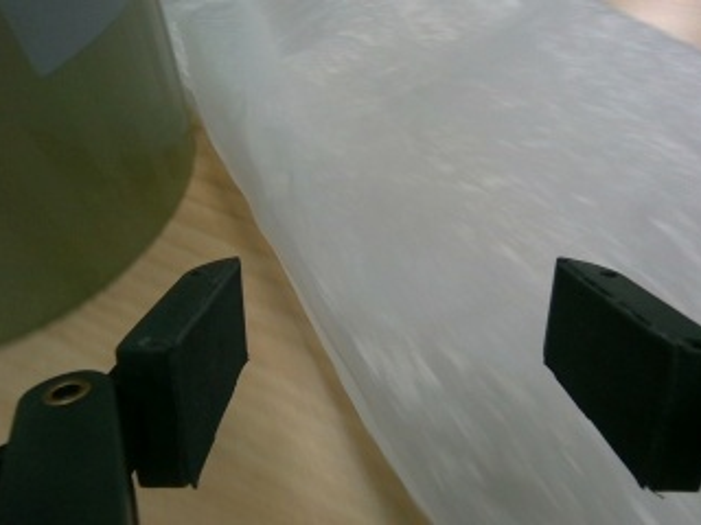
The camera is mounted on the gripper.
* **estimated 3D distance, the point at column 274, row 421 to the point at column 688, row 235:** 5.9in
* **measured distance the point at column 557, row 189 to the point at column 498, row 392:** 3.3in
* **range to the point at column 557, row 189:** 7.0in
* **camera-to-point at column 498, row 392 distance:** 5.3in
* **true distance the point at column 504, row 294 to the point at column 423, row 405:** 1.8in
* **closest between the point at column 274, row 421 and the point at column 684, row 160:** The point at column 274, row 421
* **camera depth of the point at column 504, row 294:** 6.0in
